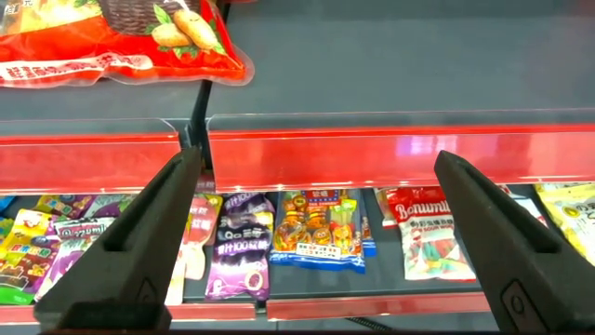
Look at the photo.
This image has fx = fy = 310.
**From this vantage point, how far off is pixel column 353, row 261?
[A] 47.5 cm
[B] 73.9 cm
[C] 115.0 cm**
A

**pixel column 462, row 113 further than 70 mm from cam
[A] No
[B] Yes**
B

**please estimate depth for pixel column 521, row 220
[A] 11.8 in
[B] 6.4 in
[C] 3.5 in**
C

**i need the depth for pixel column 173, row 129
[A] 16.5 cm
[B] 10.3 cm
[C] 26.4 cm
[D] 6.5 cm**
A

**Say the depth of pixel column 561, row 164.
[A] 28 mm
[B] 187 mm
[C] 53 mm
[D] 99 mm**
B

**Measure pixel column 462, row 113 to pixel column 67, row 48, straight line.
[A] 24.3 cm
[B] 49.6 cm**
A

